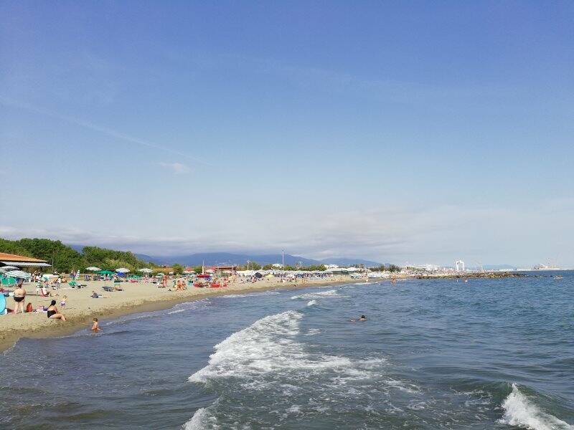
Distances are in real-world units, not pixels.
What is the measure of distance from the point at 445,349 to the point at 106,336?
16.1m

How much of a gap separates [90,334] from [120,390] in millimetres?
10557

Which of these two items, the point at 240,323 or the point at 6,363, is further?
the point at 240,323

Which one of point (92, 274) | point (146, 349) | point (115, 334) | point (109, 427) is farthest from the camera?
point (92, 274)

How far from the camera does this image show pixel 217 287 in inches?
2512

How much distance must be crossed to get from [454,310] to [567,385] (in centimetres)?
2462

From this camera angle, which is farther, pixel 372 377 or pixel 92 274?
pixel 92 274

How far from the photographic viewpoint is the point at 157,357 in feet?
51.9

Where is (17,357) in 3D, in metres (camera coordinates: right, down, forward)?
(-9.79, 5.20, 14.73)

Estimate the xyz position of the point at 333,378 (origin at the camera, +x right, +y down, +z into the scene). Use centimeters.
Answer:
(149, 527, 1304)

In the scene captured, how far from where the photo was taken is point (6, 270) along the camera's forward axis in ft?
121

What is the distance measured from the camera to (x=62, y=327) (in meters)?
21.8

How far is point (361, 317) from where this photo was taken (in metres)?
28.1

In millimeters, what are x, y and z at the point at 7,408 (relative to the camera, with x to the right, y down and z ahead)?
(-6666, 4612, 9672)

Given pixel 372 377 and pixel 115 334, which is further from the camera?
pixel 115 334

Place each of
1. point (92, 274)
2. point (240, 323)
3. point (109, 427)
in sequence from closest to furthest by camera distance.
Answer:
point (109, 427) → point (240, 323) → point (92, 274)

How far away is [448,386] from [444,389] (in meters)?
0.34

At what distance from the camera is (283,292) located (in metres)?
66.3

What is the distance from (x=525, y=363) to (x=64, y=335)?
20.4 meters

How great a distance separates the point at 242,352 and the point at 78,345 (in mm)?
7137

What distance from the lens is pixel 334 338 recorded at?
2092 centimetres

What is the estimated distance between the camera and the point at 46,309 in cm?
2525

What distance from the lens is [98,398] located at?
422 inches
